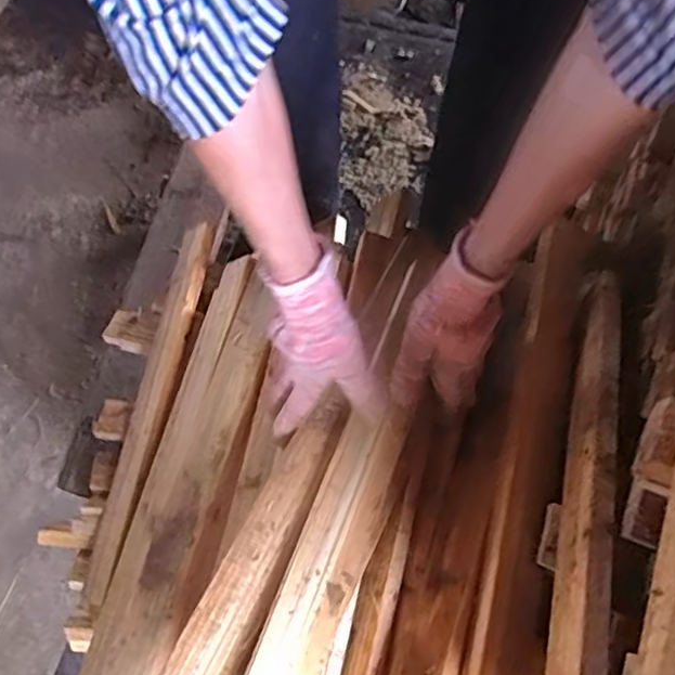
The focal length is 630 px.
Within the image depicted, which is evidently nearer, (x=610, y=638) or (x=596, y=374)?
(x=610, y=638)

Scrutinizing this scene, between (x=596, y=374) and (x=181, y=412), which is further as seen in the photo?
(x=181, y=412)

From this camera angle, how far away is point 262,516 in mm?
518

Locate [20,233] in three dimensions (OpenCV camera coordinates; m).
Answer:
(-0.937, -0.304, 1.838)

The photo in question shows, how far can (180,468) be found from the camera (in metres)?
0.64

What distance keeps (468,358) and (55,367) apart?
1.44 metres

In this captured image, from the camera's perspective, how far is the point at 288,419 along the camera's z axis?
552 mm

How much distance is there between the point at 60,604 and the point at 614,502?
143.1 cm

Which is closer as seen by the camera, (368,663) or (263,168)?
(263,168)

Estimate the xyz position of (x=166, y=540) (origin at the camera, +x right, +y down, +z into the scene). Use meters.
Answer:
(-0.167, 0.198, 0.595)

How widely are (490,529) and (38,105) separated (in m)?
2.00

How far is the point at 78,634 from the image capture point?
0.77 meters

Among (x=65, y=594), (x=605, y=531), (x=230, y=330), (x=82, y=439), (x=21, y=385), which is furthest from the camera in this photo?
(x=21, y=385)

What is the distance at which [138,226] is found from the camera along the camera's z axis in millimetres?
1869

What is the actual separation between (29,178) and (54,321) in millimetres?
478

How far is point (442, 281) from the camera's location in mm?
511

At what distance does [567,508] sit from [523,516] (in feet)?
0.15

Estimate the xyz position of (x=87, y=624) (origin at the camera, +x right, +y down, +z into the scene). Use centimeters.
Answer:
(-31.9, 36.7, 76.7)

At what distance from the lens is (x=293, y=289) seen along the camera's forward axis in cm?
45.9

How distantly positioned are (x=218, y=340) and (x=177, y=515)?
0.656ft

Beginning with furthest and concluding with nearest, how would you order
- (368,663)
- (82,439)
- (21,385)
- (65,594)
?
1. (21,385)
2. (65,594)
3. (82,439)
4. (368,663)

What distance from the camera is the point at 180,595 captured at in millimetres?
570

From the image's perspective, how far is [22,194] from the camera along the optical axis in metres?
1.87
